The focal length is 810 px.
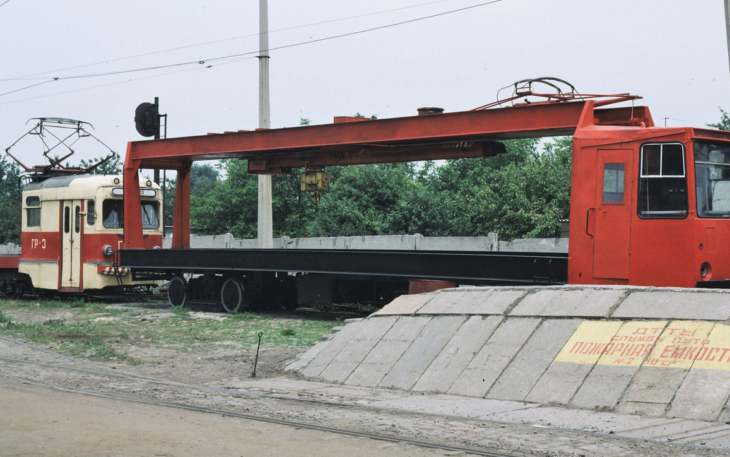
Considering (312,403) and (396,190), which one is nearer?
(312,403)

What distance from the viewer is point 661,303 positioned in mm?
9445

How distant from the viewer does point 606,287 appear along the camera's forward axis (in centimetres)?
1038

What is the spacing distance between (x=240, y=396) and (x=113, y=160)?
70.4m

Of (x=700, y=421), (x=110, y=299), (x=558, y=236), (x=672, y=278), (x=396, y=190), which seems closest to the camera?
(x=700, y=421)

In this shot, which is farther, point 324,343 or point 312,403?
point 324,343

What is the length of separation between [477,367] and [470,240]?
13.6 metres

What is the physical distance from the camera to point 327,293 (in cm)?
1758

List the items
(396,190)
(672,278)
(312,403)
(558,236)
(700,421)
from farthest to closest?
1. (396,190)
2. (558,236)
3. (672,278)
4. (312,403)
5. (700,421)

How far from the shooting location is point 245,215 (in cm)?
5382

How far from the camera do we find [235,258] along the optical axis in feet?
63.1

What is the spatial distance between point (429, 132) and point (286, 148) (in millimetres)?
3751

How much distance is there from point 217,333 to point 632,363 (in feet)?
30.0

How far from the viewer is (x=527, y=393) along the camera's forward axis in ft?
29.3

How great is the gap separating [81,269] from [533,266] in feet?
44.5

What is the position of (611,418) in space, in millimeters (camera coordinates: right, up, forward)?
(2399, -1855, 7839)

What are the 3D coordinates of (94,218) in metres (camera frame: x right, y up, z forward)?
(-7.23, 0.26, 21.97)

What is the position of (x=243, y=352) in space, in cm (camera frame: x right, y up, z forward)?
(-196, -200, 1317)

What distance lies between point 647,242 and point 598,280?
0.92 m

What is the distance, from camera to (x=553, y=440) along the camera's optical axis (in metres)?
7.02

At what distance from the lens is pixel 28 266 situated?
23320 mm

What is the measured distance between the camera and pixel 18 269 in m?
24.0

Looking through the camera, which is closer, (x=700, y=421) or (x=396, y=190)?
(x=700, y=421)
